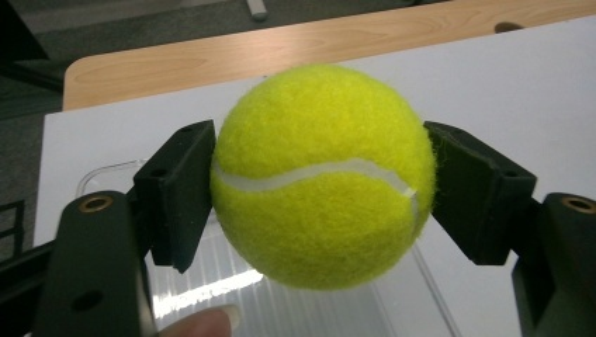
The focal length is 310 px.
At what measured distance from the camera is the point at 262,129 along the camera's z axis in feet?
0.275

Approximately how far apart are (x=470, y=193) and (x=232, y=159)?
68 millimetres

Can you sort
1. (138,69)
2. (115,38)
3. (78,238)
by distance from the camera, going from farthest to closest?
(115,38), (138,69), (78,238)

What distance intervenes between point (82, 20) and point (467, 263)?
1.603 m

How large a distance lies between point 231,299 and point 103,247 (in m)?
0.151

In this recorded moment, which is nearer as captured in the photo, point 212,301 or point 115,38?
point 212,301

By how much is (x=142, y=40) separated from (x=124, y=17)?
17.3cm

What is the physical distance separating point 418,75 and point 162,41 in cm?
121.1

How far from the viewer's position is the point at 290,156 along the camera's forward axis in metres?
0.079

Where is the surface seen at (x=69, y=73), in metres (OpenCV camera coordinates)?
(-0.238, -0.099, 0.316)

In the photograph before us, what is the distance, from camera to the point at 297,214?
0.079 meters

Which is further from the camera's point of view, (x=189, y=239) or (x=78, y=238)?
(x=189, y=239)

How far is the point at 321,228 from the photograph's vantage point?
0.258 feet

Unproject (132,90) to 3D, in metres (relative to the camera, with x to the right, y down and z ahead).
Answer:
(-0.169, -0.080, 0.313)

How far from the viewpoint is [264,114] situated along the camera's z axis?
85 millimetres

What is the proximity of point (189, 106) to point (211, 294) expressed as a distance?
6.70 inches

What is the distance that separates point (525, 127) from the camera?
29.3cm

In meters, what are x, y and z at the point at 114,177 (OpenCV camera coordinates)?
(-0.103, 0.005, 0.171)

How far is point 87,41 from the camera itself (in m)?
1.204

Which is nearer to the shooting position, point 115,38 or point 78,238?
point 78,238

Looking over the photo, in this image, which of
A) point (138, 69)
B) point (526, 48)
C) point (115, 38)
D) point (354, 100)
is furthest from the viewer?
point (115, 38)

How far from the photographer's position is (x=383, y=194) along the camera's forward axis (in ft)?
0.260

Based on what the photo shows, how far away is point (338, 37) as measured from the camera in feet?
1.230
